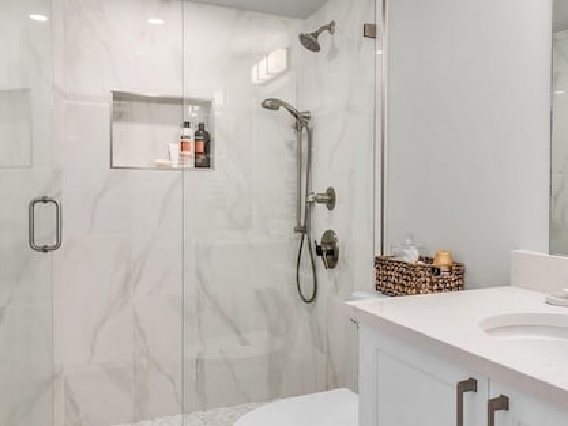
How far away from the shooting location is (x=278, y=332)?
2.27m

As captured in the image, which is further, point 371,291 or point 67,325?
point 67,325

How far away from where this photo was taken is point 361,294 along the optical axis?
2.23m

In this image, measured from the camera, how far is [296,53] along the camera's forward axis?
2189mm

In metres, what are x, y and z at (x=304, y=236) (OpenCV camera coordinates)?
(0.09, 0.10, 2.28)

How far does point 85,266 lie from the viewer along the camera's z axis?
287 centimetres

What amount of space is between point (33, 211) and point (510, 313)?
2.07m

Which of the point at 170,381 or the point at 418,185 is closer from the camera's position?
the point at 418,185

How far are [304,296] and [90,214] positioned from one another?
1.29m

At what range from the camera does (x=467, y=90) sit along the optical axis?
6.35 ft

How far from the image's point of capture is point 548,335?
52.6 inches

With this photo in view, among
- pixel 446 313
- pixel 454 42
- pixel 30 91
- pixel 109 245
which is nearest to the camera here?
pixel 446 313

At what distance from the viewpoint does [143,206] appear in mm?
2943

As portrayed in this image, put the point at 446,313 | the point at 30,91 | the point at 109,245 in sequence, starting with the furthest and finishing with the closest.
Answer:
the point at 109,245 → the point at 30,91 → the point at 446,313

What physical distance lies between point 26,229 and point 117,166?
0.63m

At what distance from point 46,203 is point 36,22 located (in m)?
0.84

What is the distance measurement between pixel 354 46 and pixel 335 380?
1.50 metres

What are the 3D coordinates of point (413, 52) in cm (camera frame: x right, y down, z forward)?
(57, -70, 226)

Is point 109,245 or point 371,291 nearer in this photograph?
point 371,291

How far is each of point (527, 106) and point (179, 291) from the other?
6.80 ft

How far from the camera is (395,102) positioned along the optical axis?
2399 mm

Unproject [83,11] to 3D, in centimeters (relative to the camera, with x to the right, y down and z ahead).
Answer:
(-105, -106, 284)

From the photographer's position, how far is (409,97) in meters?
2.29
